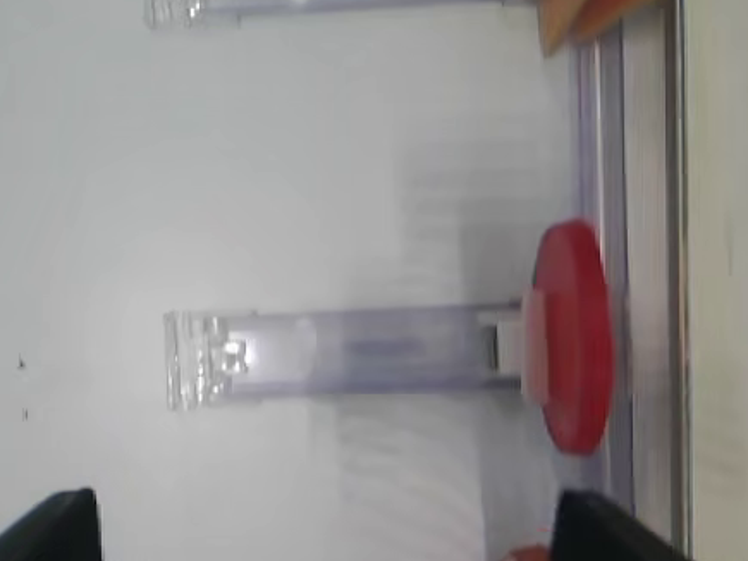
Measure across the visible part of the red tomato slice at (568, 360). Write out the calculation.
True size ≈ 7.8 cm
Edge pixels: (568, 221), (568, 453)
Size in the image = 453 − 221 = 232 px
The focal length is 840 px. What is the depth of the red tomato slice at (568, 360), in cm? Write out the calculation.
Distance = focal length × true size ÷ size in the image = 840 × 7.8 ÷ 232 = 28.2 cm
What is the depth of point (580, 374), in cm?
26.9
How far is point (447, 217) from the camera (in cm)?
34.1
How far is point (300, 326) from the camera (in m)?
0.345
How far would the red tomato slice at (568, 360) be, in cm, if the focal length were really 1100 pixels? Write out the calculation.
Distance = focal length × true size ÷ size in the image = 1100 × 7.8 ÷ 232 = 37.0 cm
